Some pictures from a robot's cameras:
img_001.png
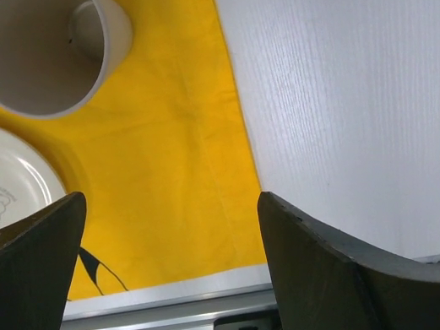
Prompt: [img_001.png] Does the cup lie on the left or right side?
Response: left

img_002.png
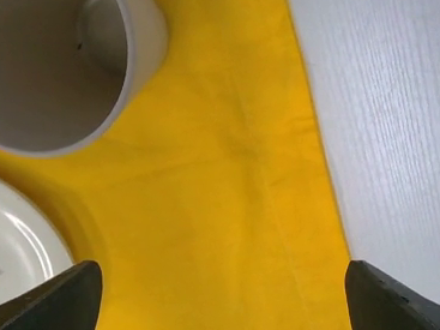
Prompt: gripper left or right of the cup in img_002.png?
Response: right

